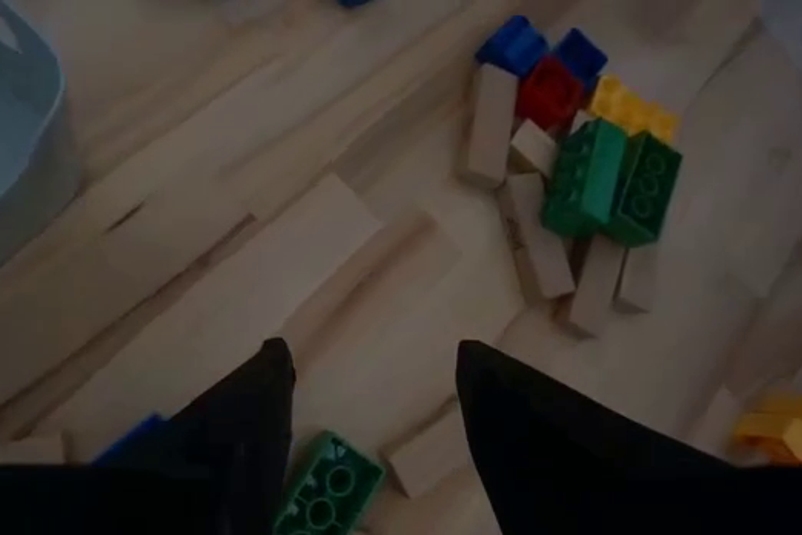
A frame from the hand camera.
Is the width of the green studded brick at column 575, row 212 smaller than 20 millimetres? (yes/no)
no
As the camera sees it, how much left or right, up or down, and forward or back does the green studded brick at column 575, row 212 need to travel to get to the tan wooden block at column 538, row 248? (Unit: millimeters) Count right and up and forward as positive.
[-12, -18, 20]
